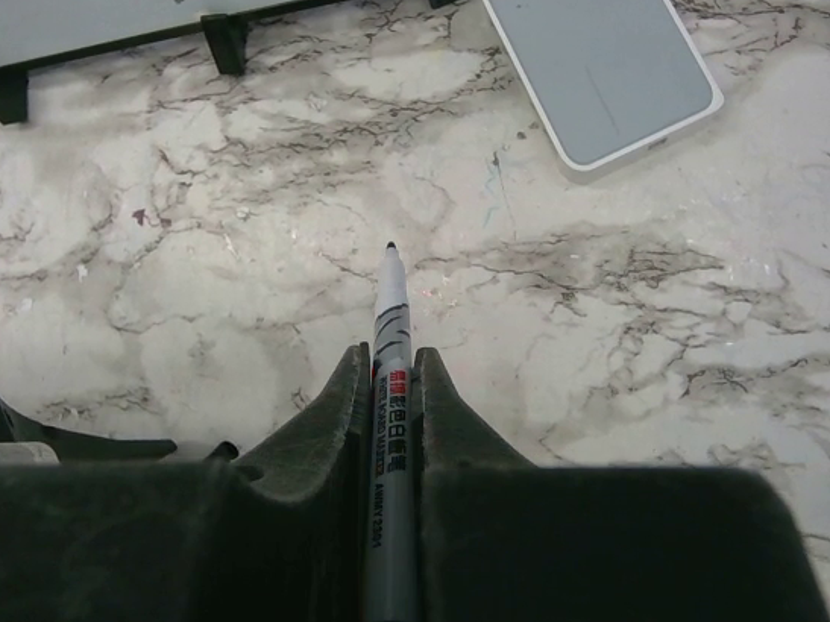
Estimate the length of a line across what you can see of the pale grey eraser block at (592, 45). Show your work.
True size: about 6.9 cm
Endpoints: (522, 81), (671, 6)
Size in pixels = sqrt((671 - 522)^2 + (81 - 6)^2) = 167 px
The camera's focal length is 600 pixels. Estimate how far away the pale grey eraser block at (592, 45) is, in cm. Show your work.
Depth = focal length * true size / size in pixels = 600 * 6.9 / 167 = 24.8 cm
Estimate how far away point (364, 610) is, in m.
0.078
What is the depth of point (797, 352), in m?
0.246
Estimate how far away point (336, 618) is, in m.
0.075
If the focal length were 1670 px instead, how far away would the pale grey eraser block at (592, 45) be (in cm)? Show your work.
Depth = focal length * true size / size in pixels = 1670 * 6.9 / 167 = 69.0 cm
